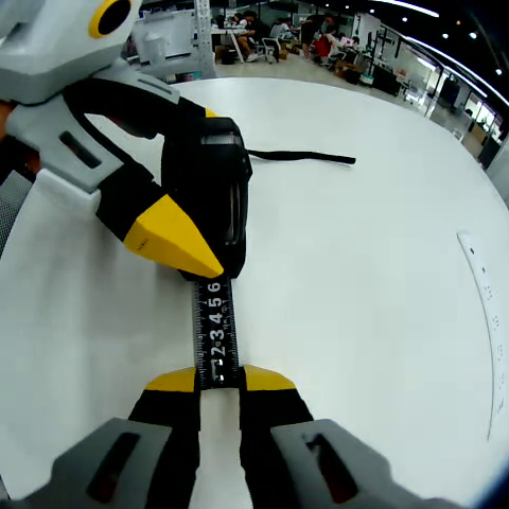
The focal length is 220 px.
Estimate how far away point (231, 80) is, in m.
0.366
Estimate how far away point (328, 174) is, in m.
0.203
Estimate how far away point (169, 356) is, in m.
0.129
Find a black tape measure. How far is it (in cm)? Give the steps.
Location: (215, 347)
Endpoints: (195, 335), (235, 331)
Size in the image = sqrt((235 - 195)**2 + (335 - 331)**2) = 40 px
Physical size ~ 2.2 cm
Depth = focal length * physical size / size in the image = 220 * 2.2 / 40 = 12.1 cm
